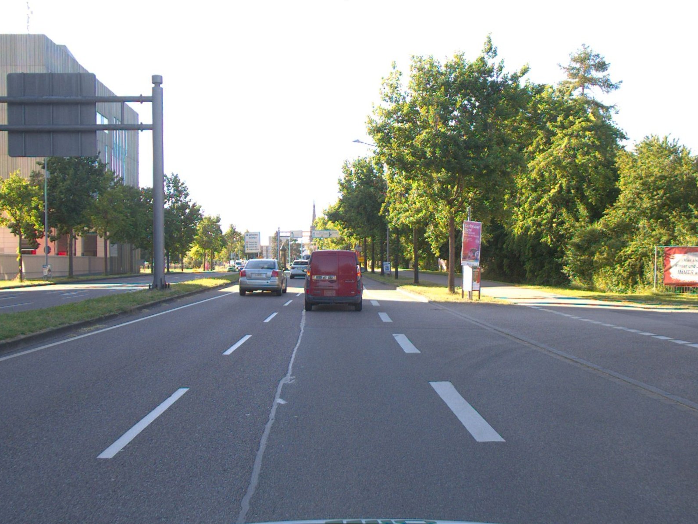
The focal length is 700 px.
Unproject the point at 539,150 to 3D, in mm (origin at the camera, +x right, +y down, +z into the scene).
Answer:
(11860, -6628, 43962)

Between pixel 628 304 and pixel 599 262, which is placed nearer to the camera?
pixel 628 304

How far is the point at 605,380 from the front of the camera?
9353 millimetres

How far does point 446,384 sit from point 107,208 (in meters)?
61.4

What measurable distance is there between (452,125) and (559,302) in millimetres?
9461

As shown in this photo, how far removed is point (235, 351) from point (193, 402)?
13.9ft

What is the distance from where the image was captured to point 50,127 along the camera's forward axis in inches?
1028

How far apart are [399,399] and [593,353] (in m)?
5.44

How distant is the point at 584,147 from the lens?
3961cm

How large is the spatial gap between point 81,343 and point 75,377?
3569 mm

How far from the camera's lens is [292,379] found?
898cm

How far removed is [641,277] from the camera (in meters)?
30.0

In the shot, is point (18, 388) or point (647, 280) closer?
point (18, 388)

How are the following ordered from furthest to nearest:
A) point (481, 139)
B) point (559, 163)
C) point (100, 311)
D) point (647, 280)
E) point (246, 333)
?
point (559, 163)
point (647, 280)
point (481, 139)
point (100, 311)
point (246, 333)

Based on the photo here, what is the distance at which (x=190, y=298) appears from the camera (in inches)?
1008

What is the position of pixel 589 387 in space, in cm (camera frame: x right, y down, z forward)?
(298, 148, 877)

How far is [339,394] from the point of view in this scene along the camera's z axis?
8155mm

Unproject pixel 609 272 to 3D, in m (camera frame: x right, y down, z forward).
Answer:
(11.47, 0.43, 31.06)

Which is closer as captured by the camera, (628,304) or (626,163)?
(628,304)

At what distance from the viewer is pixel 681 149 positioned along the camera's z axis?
3303cm

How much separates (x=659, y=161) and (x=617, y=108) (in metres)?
13.3

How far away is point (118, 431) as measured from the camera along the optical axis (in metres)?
6.26

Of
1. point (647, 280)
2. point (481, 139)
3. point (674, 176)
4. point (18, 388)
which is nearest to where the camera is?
point (18, 388)
